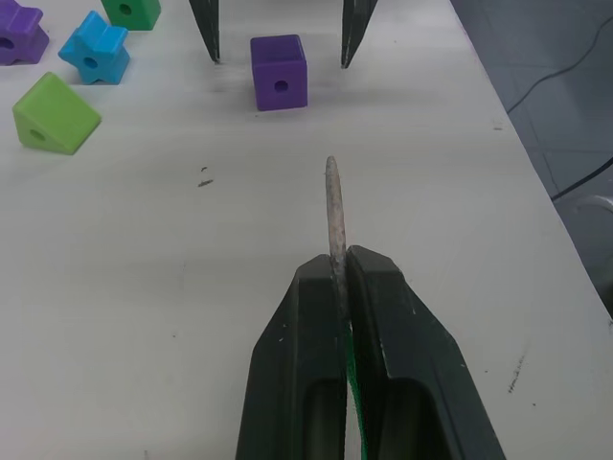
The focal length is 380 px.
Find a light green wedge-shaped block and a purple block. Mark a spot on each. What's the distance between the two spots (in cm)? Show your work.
Light green wedge-shaped block: at (54, 120), depth ≈ 19.2 cm
Purple block: at (278, 57), depth ≈ 19.6 cm
Difference in the image plane ≈ 11.9 cm
Depth difference = 19.6 − 19.2 = 0.4 cm
Total distance = √(difference in the image plane² + depth difference²) = √(11.9² + 0.4²) = 11.9 cm
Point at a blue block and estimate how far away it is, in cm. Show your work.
Position in the image: (94, 48)
Edge pixels: (81, 77), (119, 27)
Size in pixels = √((119 − 81)² + (77 − 27)²) = 63 px
True size ≈ 3.8 cm
Distance = focal length × true size ÷ size in pixels = 380 × 3.8 ÷ 63 = 22.9 cm
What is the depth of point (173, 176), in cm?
18.9
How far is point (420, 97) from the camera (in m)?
0.220
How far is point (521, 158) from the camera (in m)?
0.192
